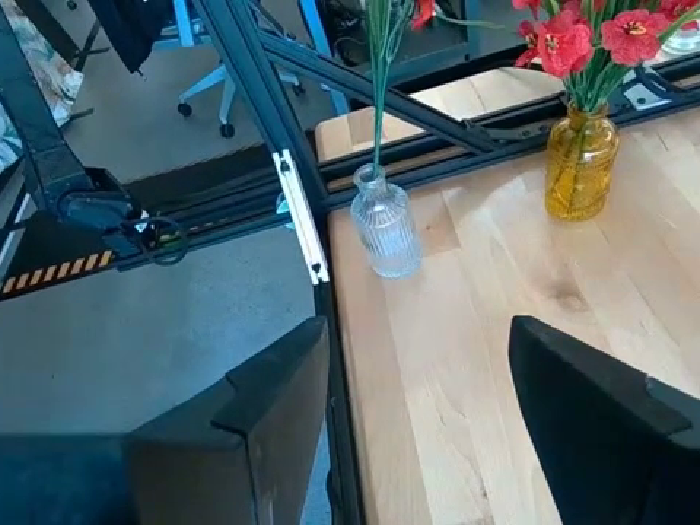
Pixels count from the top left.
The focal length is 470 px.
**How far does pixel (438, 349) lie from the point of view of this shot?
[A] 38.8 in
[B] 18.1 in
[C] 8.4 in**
B

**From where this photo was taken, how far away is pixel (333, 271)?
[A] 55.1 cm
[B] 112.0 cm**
A

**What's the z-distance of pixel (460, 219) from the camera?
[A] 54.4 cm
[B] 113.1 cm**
A

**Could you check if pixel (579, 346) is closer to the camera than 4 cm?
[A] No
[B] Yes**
A

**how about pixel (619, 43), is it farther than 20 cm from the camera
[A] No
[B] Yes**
B

